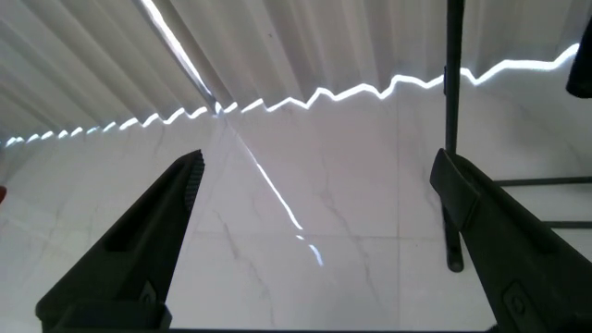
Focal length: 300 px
> What depth would a depth sensor at the camera report for the point at 46,208? Use a full sentence.
The point at 46,208 has a depth from the camera of 1587 millimetres.
> Find the real distance, not the image one, between the point at 405,170 and the point at 237,303. Use a full sentence.
The distance separating the point at 405,170 and the point at 237,303 is roughly 704 millimetres.
> The point at 237,303 is it farther from camera than the point at 257,213? Answer yes or no.
no
